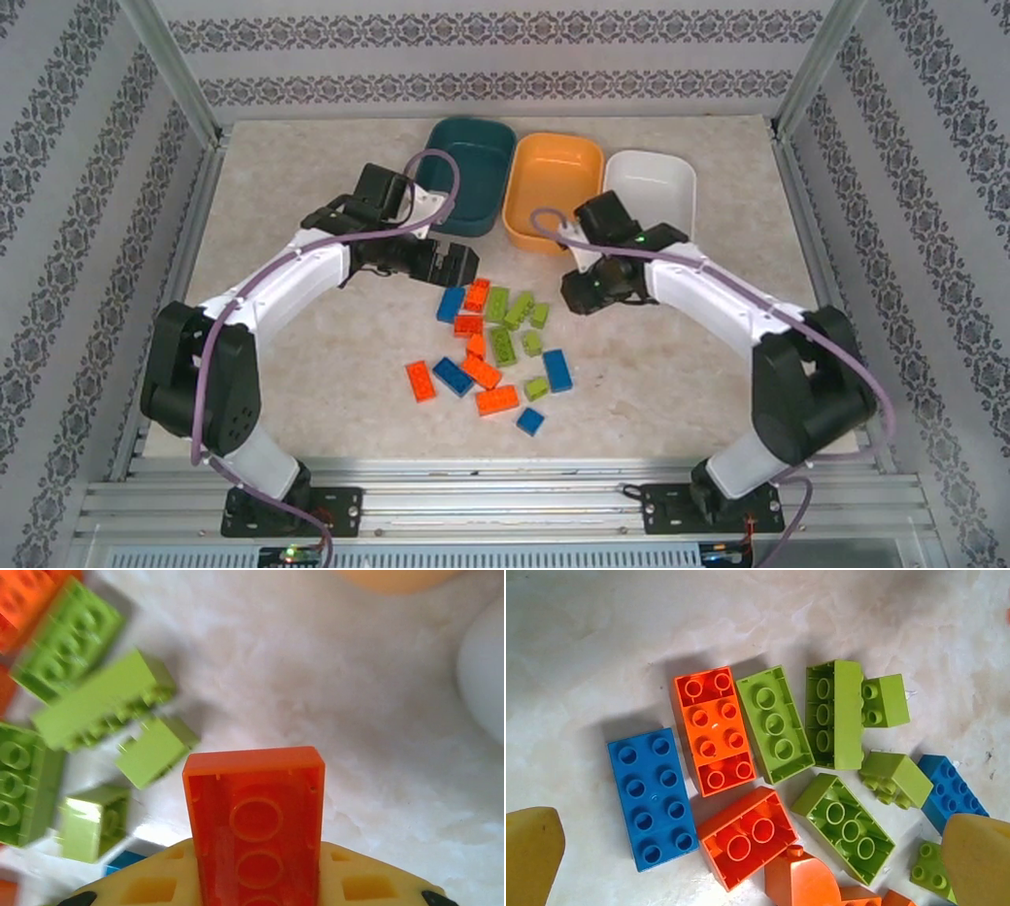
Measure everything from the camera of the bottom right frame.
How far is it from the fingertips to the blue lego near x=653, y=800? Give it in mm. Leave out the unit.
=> 105
